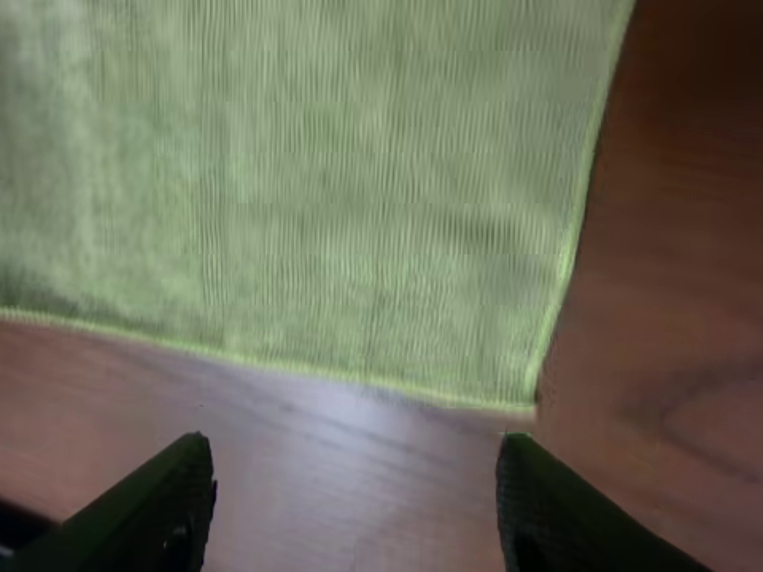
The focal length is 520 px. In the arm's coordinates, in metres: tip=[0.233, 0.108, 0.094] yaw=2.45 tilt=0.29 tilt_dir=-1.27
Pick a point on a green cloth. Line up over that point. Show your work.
Green cloth: pixel (256, 181)
Going straight down, the gripper lands at: (420, 302)
Offset right in the picture ≈ -0.065 m
Offset up in the picture ≈ 0.044 m
Picture right, in the arm's axes = (cos(yaw), sin(yaw)) = (cos(2.45), sin(2.45)) = (-0.770, 0.638)
Picture up, in the arm's axes = (-sin(yaw), cos(yaw)) = (-0.638, -0.770)
Move = offset right · picture right + offset up · picture up = -0.065 · (-0.770, 0.638) + 0.044 · (-0.638, -0.770) = (0.022, -0.075) m
Target = tip + move = (0.233, 0.108) + (0.022, -0.075) = (0.255, 0.033) m
Length of the move = √(0.022² + (-0.075)²) = 0.078 m
Lined up already (within 0.02 m)? 0.078 ≥ 0.02, so no
